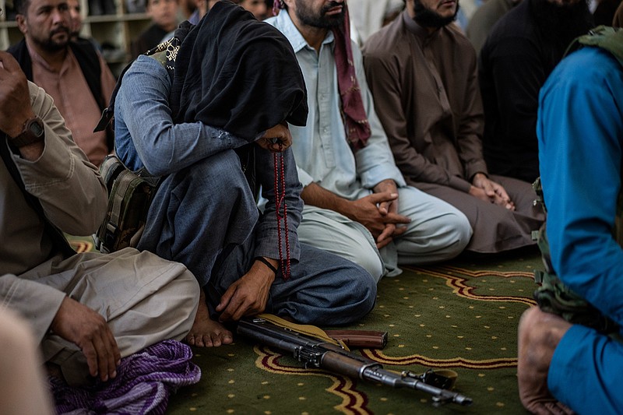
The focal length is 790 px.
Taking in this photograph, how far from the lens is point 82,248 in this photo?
12.5ft

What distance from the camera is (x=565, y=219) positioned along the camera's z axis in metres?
1.57

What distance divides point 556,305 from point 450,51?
2.23 metres

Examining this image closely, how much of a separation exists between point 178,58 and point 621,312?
141 cm

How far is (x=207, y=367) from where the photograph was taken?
213cm

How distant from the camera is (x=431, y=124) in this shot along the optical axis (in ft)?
11.7

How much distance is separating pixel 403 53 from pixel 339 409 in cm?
210

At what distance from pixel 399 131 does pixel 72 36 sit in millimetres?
2028

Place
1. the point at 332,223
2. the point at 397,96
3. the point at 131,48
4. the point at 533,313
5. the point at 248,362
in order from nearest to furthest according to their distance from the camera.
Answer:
the point at 533,313, the point at 248,362, the point at 332,223, the point at 397,96, the point at 131,48

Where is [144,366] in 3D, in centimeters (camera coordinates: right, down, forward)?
(-41, 39, 191)

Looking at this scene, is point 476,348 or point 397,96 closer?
point 476,348

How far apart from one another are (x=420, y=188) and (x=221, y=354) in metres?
1.56

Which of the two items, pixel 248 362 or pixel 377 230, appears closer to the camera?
pixel 248 362

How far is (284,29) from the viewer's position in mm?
3111

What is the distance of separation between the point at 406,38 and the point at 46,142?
2.16 m

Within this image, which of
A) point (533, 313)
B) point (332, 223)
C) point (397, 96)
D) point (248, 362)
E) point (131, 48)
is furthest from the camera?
point (131, 48)

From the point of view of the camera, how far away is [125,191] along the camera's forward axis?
7.59 ft

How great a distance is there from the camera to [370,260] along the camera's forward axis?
2799 mm

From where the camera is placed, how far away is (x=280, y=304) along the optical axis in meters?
2.50

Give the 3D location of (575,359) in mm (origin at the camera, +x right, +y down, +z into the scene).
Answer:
(541, 311, 1610)

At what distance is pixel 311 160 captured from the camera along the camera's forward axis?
3.11m

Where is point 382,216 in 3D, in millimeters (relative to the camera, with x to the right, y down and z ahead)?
(281, 37, 3107)

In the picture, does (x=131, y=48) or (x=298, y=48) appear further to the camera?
(x=131, y=48)
